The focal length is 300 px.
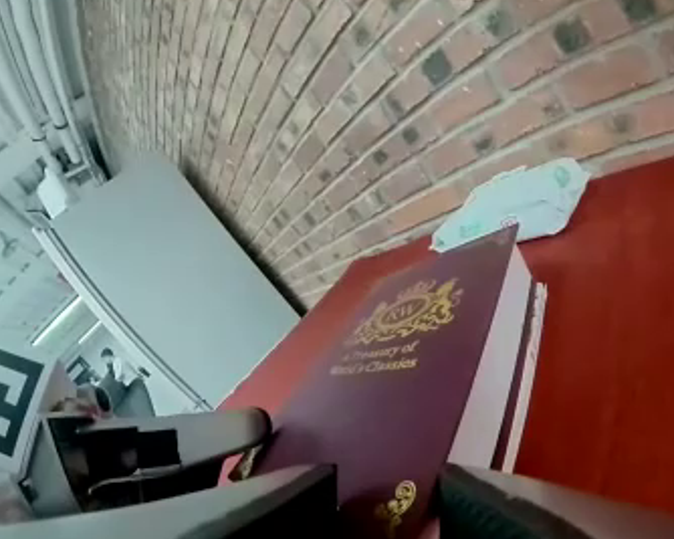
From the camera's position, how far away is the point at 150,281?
3.273 feet

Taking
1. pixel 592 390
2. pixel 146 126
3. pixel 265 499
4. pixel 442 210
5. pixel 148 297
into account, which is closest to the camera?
pixel 265 499

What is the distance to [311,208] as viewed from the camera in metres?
0.813

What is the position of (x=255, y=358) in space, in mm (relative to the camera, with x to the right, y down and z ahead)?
(-312, 324, 1105)

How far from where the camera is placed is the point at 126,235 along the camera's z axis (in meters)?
0.989

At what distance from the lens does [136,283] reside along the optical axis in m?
0.974

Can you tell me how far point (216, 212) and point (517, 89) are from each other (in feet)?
4.049

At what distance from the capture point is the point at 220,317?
1083 millimetres

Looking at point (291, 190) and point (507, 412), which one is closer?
point (507, 412)

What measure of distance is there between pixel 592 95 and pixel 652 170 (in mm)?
111

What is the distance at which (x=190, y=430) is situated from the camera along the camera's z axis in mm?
142

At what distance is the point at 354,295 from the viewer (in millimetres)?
553

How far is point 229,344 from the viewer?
107.3 cm

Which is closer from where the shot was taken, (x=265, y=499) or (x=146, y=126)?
(x=265, y=499)

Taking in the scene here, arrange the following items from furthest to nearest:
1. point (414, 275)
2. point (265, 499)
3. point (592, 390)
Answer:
point (414, 275)
point (592, 390)
point (265, 499)

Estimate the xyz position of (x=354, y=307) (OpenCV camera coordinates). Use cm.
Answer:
(2.7, 6.2, 49.3)

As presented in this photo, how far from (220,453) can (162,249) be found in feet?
3.503

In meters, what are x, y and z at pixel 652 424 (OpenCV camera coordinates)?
(0.136, 0.063, 0.079)

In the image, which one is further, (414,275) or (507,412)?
(414,275)

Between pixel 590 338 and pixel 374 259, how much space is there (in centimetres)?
56.2

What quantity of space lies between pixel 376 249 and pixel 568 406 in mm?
629

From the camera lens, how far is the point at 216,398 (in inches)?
39.66

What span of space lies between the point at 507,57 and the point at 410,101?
0.162 m
